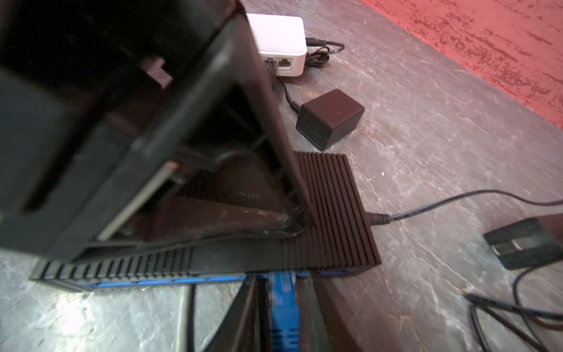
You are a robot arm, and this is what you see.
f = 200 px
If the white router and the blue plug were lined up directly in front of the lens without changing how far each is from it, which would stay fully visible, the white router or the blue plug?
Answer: The blue plug.
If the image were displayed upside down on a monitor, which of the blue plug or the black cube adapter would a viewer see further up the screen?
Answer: The blue plug.
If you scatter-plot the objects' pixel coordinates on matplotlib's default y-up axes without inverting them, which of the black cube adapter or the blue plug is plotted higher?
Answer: The blue plug.
